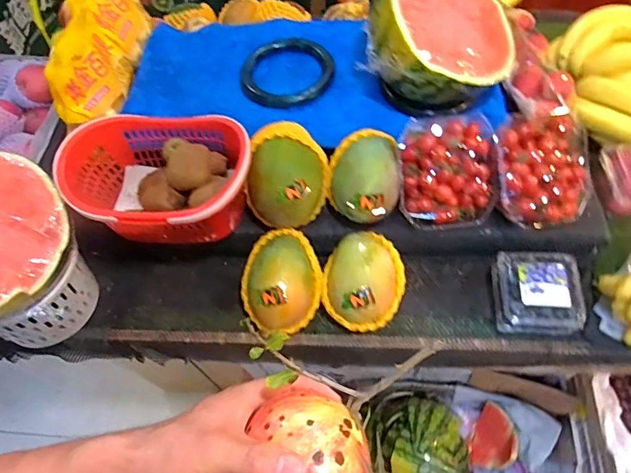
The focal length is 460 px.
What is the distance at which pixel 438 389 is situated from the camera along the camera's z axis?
48.24 inches

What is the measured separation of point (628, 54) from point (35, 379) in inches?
79.15

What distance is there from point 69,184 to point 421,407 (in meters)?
0.98

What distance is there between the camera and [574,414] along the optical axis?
1.08 metres

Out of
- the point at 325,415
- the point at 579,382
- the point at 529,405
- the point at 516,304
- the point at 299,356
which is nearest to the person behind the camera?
the point at 325,415

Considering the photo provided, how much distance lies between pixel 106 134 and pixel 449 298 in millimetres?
597

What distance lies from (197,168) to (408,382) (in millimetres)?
881

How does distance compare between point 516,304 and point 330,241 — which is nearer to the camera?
point 516,304

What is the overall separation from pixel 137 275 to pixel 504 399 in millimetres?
958

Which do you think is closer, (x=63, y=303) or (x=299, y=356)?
(x=63, y=303)

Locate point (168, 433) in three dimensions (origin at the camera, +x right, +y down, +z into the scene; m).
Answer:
(-0.098, 0.132, 0.306)

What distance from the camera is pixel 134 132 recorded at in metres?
0.71

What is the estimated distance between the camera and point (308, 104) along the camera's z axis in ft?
2.41

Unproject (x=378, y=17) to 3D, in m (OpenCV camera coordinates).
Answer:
(0.085, -0.295, 0.614)

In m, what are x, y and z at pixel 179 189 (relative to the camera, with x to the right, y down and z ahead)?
(-0.187, -0.064, 0.629)

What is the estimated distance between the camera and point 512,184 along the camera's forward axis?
64.1 cm

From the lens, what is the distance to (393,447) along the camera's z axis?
1.16 meters

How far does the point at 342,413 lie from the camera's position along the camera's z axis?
12.72 inches

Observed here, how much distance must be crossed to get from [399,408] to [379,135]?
84.6cm

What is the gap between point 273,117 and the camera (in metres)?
0.73

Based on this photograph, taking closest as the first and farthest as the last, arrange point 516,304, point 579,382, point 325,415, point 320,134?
point 325,415, point 516,304, point 320,134, point 579,382

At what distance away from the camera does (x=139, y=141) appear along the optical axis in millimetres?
725
